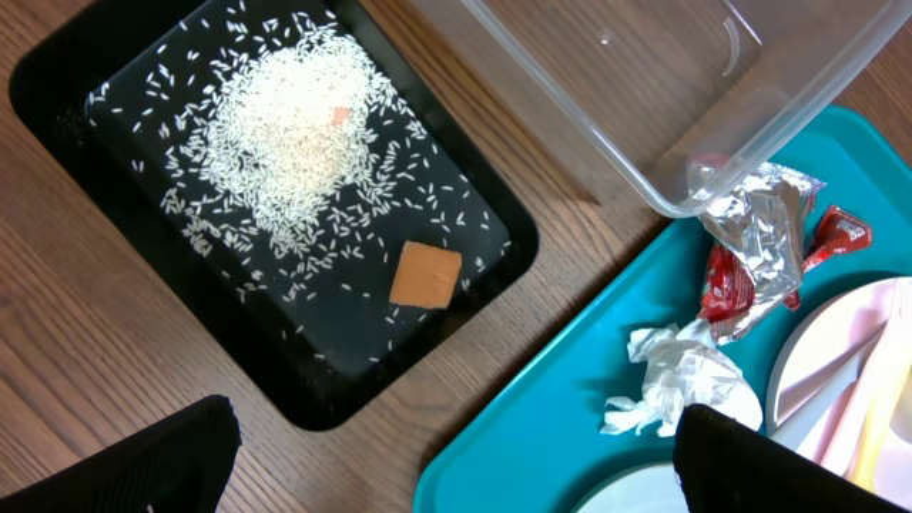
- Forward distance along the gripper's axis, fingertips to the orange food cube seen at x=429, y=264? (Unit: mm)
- Looking down the gripper's axis, the fingertips are behind the orange food cube seen at x=429, y=264 by 184 mm.
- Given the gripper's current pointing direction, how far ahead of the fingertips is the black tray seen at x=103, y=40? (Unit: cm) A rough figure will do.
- The forward offset of the black tray seen at x=103, y=40 from the gripper's fingertips along the gripper's pointing direction is 23 cm.
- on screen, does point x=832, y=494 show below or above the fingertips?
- In the frame, point x=832, y=494 is below the fingertips.
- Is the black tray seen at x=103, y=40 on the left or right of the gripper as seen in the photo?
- The lateral correction needed for the black tray seen at x=103, y=40 is to the left.
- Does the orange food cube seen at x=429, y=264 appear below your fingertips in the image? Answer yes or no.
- No.
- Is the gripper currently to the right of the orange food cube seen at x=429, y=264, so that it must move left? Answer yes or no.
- yes
